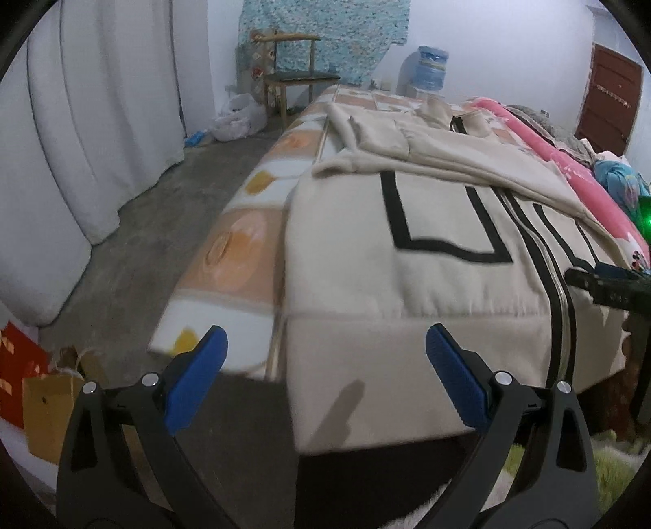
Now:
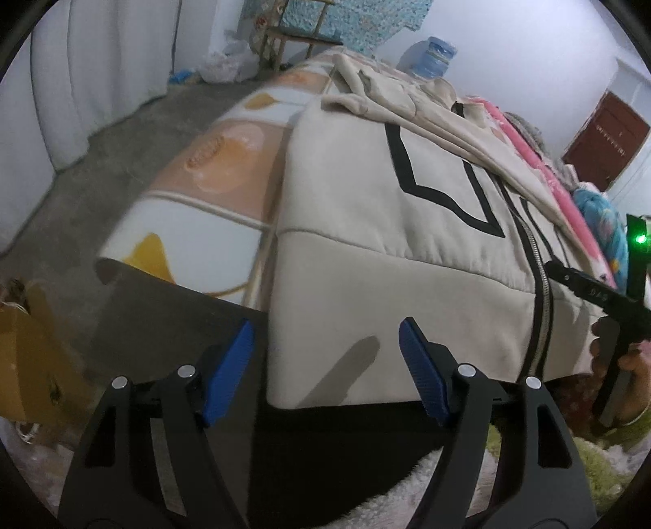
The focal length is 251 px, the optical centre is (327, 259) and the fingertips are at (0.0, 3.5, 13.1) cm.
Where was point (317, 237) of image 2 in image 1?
[316, 320]
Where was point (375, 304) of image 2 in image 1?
[375, 365]
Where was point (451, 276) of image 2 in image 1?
[449, 324]
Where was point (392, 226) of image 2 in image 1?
[388, 288]
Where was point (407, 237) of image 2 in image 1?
[403, 296]
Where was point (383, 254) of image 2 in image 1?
[380, 320]
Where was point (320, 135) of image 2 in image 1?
[314, 211]
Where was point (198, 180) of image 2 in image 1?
[217, 277]
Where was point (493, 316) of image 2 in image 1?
[502, 349]
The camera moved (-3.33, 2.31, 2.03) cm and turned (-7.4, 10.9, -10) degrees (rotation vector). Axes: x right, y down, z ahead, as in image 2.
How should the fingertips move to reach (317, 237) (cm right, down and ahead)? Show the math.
Same point in image 1: (316, 320)
Lens distortion: small
With the camera's turn undone = (316, 320) rotated by (7.4, -10.9, 10) degrees = (260, 281)
Disparity in x = 260 - 317 = -57 px
Pixels from centre = 260 - 327 = -67 px
Depth = (focal length * move right - pixels from centre * move ahead) / disparity = (251 * (-3.33) - (-67) * 2.03) / (-57) = (-835.83 - (-136.01)) / (-57) = -699.82 / (-57) = 12.3 cm
Right of the camera = (x - centre x) * depth / focal length = (317 - 327) * 12.3 / 251 = -0.5 cm
Down from the camera = (y - centre y) * depth / focal length = (237 - 259) * 12.3 / 251 = -1.1 cm
Offset = (right, down, depth) - fingertips = (-0.5, -1.1, 12.3) - (0.0, 3.5, 13.1) = (-0.5, -4.6, -0.8) cm
Between the fingers? no
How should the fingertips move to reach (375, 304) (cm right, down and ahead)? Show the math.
Same point in image 1: (375, 365)
Lens distortion: small
With the camera's turn undone = (375, 365) rotated by (7.4, -10.9, 10) degrees = (311, 330)
Disparity in x = 311 - 375 = -64 px
Pixels from centre = 311 - 327 = -16 px
Depth = (focal length * move right - pixels from centre * move ahead) / disparity = (251 * (-3.33) - (-16) * 2.03) / (-64) = (-835.83 - (-32.48)) / (-64) = -803.35 / (-64) = 12.6 cm
Right of the camera = (x - centre x) * depth / focal length = (375 - 327) * 12.6 / 251 = 2.4 cm
Down from the camera = (y - centre y) * depth / focal length = (304 - 259) * 12.6 / 251 = 2.3 cm
Offset = (right, down, depth) - fingertips = (2.4, 2.3, 12.6) - (0.0, 3.5, 13.1) = (2.4, -1.2, -0.5) cm
Between the fingers? maybe
